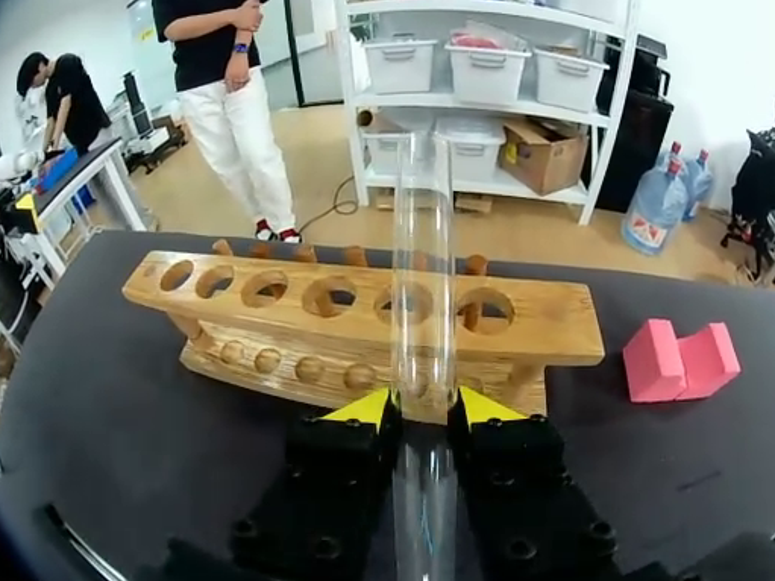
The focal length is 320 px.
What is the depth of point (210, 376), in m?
0.174
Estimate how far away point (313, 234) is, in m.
1.481
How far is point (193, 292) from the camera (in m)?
0.119
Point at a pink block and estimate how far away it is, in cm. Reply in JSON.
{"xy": [654, 364], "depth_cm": 15.1}
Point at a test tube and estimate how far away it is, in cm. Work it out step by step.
Position in the image: (425, 387)
Opposite edges: (392, 387), (454, 387)
Size in pixels = 454 - 392 = 62 px
Real size ≈ 2.0 cm
Distance from the camera = focal length * real size / size in pixels = 320 * 2.0 / 62 = 10.3 cm
